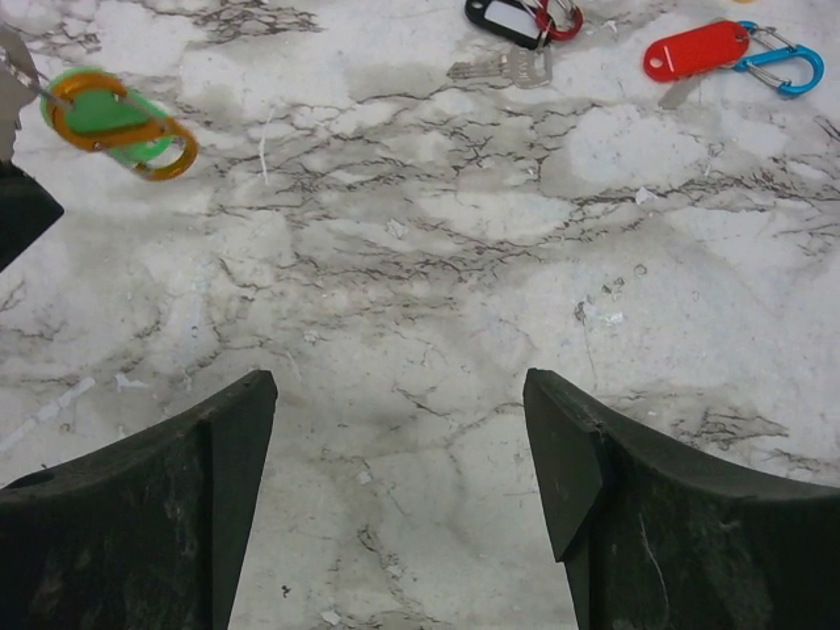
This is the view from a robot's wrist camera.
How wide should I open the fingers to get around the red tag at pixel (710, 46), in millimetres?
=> 21 millimetres
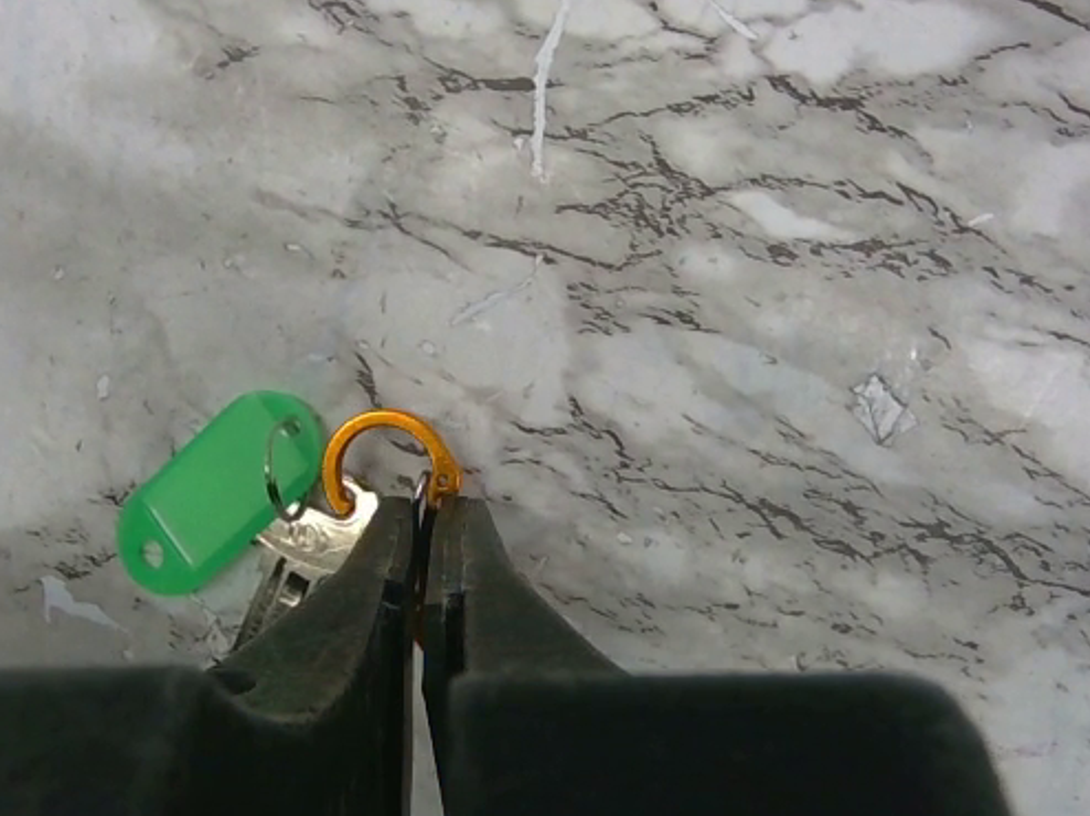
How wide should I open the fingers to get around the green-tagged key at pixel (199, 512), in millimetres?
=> 21 millimetres
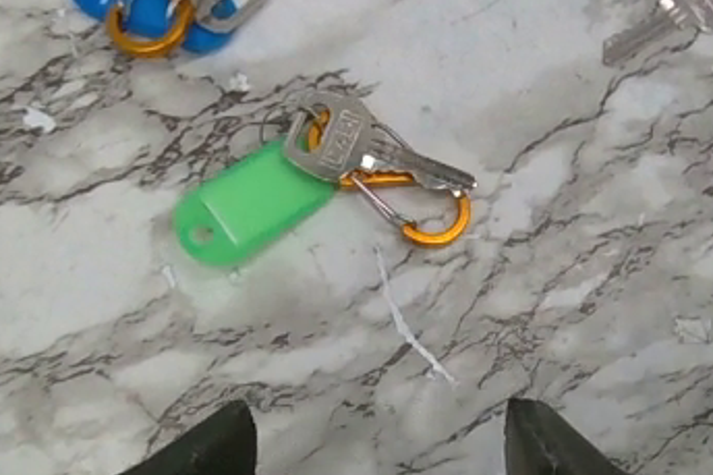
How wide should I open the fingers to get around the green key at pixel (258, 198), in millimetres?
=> 23 millimetres
